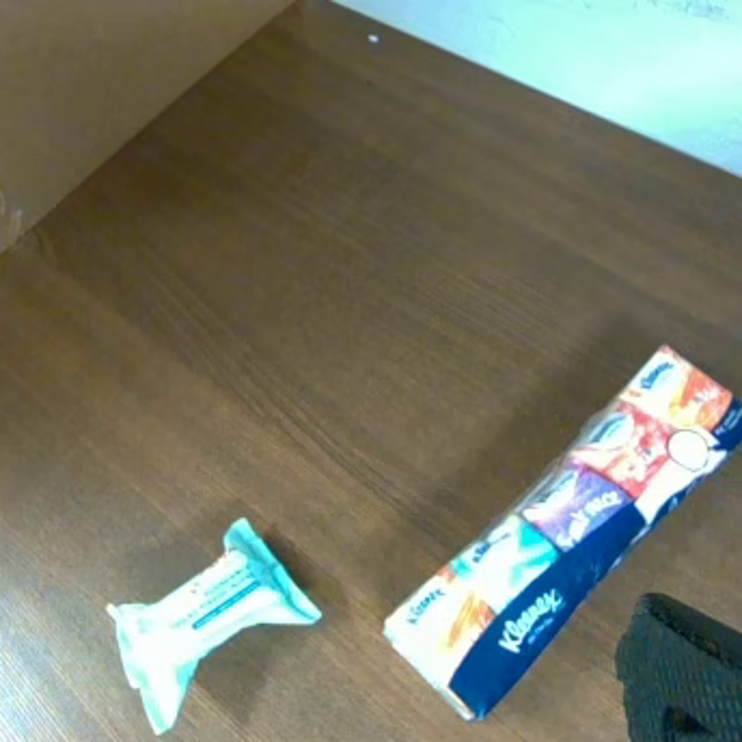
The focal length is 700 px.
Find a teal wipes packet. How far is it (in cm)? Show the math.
Pixel: (240, 594)
Edge pixels: (127, 676), (279, 565)
Size in pixels = sqrt((279 - 127)**2 + (676 - 565)**2) = 188 px
True size ~ 11.5 cm
Depth = focal length * true size / size in pixels = 700 * 11.5 / 188 = 42.8 cm
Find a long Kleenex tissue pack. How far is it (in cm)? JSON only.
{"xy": [475, 624], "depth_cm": 40.2}
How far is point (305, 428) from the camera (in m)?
0.534
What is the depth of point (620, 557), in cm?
42.3
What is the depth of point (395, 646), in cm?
41.2
